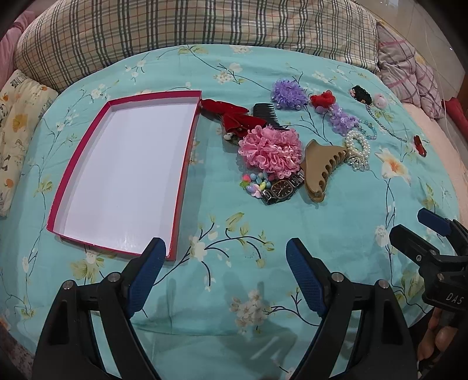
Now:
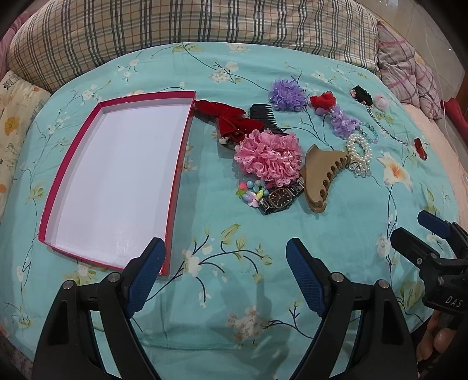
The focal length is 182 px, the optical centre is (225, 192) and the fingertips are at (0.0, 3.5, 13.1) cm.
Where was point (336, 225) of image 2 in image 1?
[335, 214]
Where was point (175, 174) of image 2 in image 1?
[182, 167]
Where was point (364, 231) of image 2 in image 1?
[362, 220]
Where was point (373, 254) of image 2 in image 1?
[372, 243]
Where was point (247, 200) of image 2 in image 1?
[251, 190]
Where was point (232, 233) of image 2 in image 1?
[236, 221]
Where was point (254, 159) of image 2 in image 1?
[257, 152]
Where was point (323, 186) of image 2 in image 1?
[322, 178]
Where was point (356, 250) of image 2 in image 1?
[354, 239]
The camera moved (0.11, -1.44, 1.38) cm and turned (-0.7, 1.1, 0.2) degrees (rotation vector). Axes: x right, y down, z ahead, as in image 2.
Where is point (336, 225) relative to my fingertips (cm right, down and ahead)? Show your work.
In image 1: (335, 214)
Lens distortion: too large to triangulate
Estimated depth ≈ 18.7 cm
Right of the camera ≈ 13.4 cm
Down from the camera ≈ 3.9 cm
From the fingertips = (right, down, depth) − fingertips = (13.4, 3.9, 18.7) − (0.0, 3.5, 13.1) = (13.4, 0.4, 5.6) cm
If I closed now, would that point be between the fingertips? no
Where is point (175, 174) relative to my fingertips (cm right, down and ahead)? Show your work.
In image 1: (182, 167)
Lens distortion: small
Corrected for the turn = (182, 167) rotated by (0.7, -1.1, -0.2) degrees = (178, 165)
Disparity in y = 165 − 174 = -9 px, too small to triangulate
Estimated depth ≈ 20.7 cm
Right of the camera ≈ -5.9 cm
Down from the camera ≈ -2.1 cm
From the fingertips = (right, down, depth) − fingertips = (-5.9, -2.1, 20.7) − (0.0, 3.5, 13.1) = (-5.9, -5.6, 7.6) cm
If I closed now, would that point be between the fingertips? no
